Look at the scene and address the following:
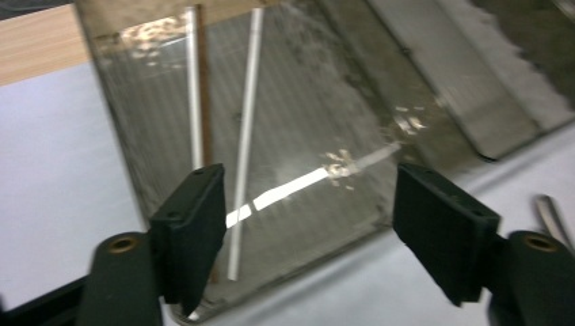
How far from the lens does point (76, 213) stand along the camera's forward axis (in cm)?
21.1

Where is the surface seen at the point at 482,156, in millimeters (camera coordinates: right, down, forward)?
(117, -4, 174)

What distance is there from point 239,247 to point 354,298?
0.090 metres

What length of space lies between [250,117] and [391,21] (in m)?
0.188

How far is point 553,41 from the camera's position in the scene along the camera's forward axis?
24.5 cm

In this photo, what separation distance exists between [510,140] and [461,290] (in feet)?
0.865

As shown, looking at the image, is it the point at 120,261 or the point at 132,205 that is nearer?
the point at 120,261

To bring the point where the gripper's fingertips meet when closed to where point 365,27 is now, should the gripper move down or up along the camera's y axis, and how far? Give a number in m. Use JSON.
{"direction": "up", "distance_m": 0.109}

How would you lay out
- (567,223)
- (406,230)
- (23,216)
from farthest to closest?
(567,223), (23,216), (406,230)

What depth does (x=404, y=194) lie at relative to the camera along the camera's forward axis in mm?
94

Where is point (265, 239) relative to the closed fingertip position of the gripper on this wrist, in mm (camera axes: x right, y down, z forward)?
(-26, 50, 104)

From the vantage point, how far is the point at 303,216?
22.6 cm

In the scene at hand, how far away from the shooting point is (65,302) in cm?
19.1

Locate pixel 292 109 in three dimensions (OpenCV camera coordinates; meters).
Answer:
(0.005, -0.047, 0.257)

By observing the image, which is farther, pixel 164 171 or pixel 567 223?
pixel 567 223

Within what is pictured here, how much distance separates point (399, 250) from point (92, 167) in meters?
0.244

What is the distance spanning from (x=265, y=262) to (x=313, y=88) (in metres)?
0.155

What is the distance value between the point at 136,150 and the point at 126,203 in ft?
0.175

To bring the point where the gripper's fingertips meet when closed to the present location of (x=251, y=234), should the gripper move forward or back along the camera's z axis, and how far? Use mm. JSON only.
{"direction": "forward", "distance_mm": 104}

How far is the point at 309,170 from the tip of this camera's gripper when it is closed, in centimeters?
12.7

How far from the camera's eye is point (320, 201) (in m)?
0.231

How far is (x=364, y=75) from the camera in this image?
9.77 inches

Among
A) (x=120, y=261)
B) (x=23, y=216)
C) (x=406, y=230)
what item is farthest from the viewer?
(x=23, y=216)

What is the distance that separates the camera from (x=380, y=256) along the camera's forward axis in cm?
22.3

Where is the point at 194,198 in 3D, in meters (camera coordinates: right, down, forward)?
(-0.024, 0.010, 0.077)

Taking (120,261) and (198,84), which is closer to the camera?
(120,261)

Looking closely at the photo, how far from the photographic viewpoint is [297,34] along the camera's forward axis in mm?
285
